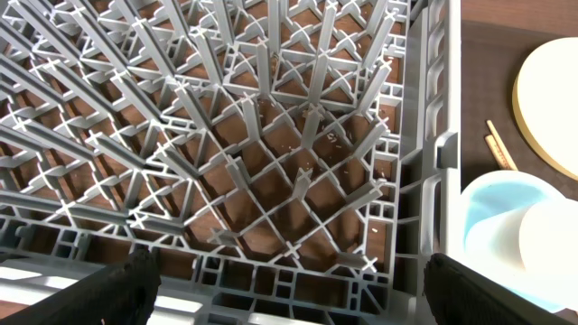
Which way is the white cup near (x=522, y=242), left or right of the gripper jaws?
Going by the photo, right.

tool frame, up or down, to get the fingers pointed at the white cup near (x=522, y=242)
Shift down.

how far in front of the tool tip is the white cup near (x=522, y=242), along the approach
8.9 centimeters forward.

